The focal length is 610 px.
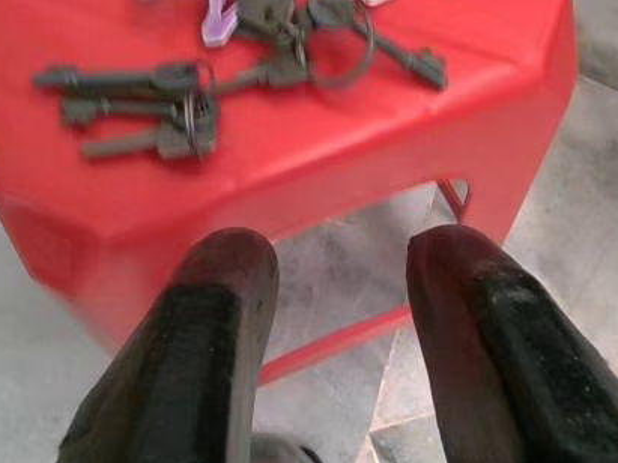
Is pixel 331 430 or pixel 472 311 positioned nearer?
pixel 472 311

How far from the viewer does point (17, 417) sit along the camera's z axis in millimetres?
625

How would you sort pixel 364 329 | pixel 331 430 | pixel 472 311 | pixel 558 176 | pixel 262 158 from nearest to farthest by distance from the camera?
pixel 472 311 → pixel 262 158 → pixel 364 329 → pixel 331 430 → pixel 558 176

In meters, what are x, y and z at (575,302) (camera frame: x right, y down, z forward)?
(0.291, 0.078, 0.660)

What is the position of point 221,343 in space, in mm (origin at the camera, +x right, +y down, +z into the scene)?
(-9, 12, 64)

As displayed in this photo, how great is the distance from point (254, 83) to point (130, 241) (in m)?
0.079

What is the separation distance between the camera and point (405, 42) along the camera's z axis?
0.831 feet

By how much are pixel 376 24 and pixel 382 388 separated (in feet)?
1.487

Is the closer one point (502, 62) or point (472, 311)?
point (472, 311)

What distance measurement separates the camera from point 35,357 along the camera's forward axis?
2.118 ft

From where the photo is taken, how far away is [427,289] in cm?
8.9

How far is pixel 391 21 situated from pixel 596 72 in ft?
2.049

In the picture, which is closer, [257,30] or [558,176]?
[257,30]

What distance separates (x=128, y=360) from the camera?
0.063 meters

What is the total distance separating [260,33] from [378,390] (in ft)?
1.527

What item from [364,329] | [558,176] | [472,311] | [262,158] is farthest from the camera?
[558,176]

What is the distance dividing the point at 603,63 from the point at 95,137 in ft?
2.409

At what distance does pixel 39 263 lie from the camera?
0.788ft

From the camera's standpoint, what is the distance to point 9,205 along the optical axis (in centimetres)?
23.4

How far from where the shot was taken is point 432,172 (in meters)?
0.276

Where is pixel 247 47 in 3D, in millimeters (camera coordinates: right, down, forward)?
(-26, -76, 249)

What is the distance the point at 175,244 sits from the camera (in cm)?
23.3

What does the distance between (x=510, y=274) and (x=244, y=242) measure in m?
0.040
